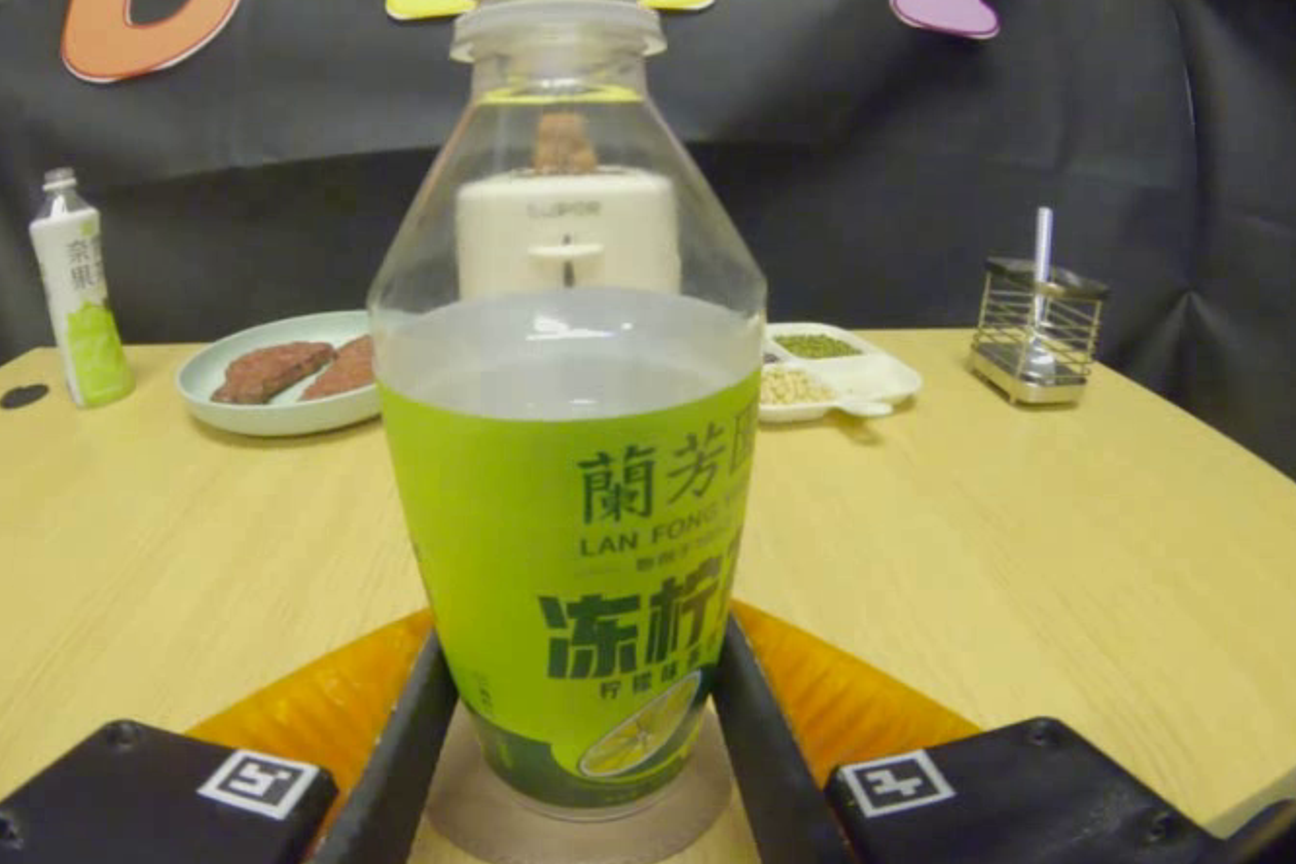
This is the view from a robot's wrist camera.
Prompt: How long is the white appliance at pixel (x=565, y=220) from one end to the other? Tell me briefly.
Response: Around 2.9 centimetres, longest side.

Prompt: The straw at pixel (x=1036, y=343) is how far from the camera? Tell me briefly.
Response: I'd estimate 36.5 centimetres.

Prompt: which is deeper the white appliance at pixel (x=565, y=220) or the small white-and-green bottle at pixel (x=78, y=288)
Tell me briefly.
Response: The small white-and-green bottle is the farther one.

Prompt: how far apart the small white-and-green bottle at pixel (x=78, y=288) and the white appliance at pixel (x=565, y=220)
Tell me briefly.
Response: It's about 47.3 centimetres.

